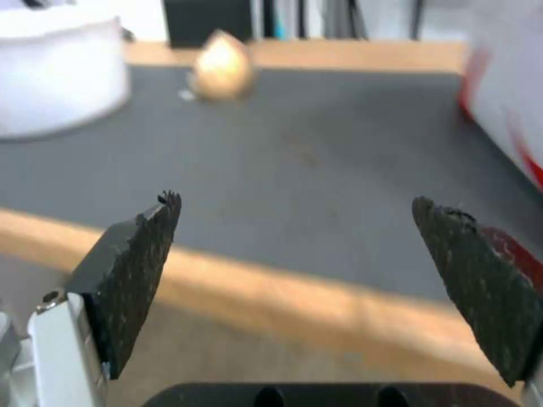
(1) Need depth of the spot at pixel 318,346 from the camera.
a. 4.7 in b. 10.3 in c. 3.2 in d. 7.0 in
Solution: d.
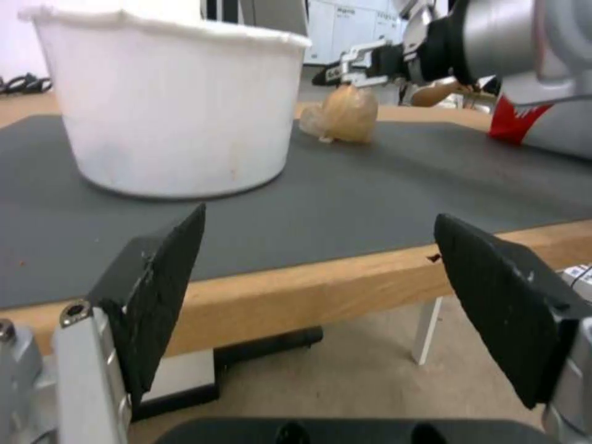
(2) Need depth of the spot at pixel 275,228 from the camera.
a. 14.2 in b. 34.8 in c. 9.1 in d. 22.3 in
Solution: c.
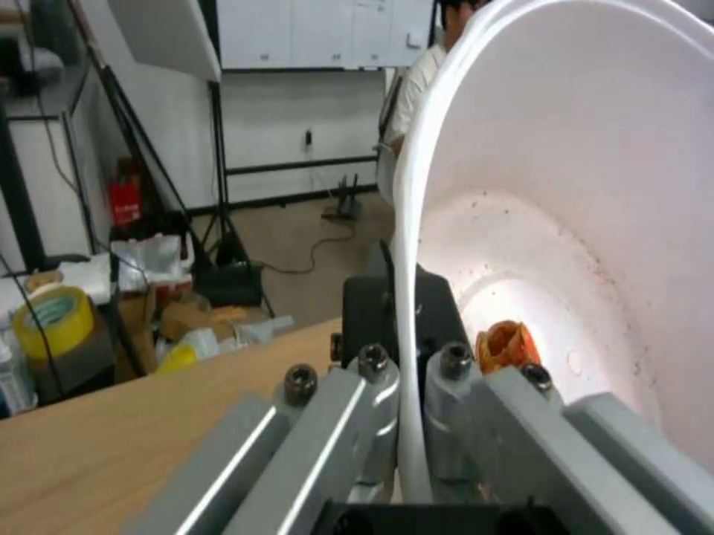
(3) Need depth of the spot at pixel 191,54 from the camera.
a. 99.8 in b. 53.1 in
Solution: b.
